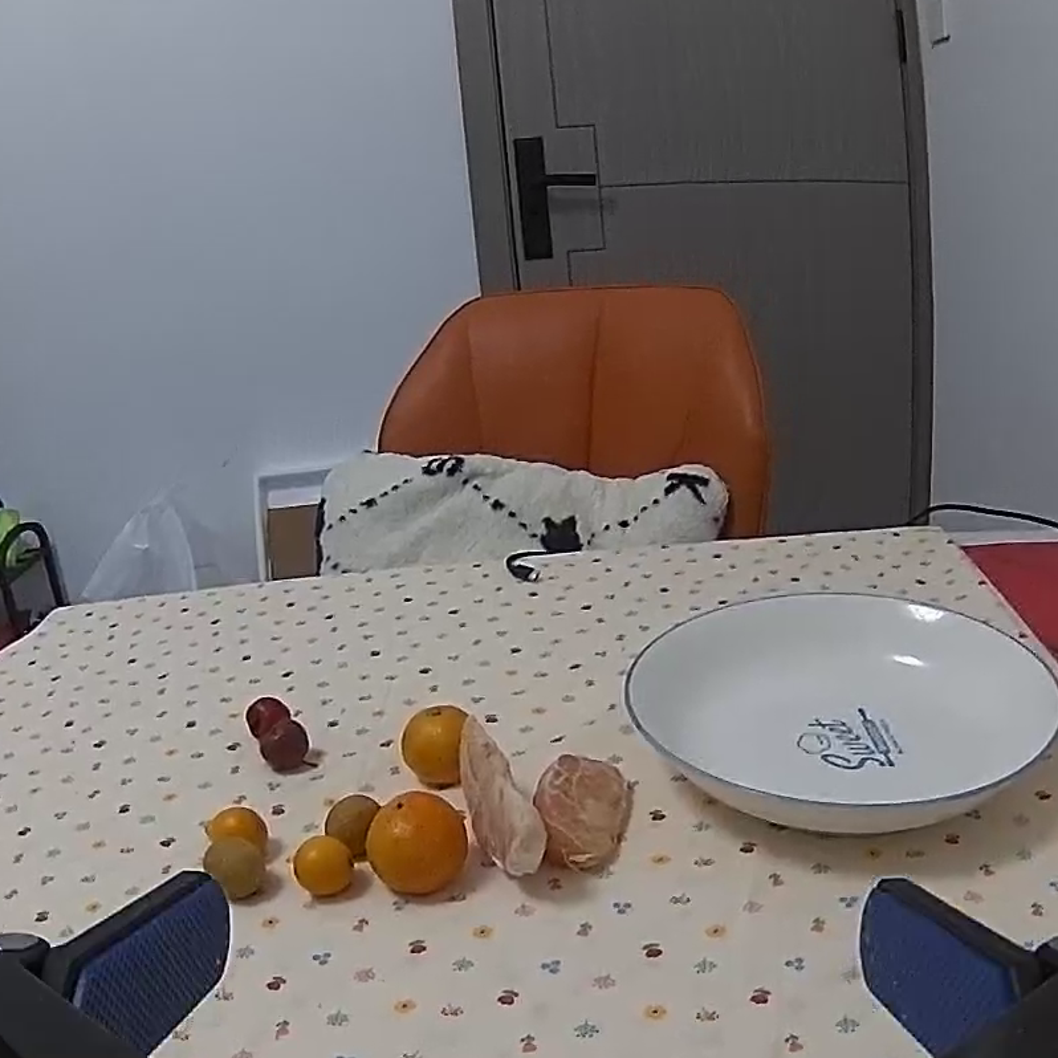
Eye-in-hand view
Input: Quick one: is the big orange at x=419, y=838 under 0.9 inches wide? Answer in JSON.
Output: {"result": false}
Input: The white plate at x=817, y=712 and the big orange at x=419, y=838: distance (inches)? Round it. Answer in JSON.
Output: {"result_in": 9}
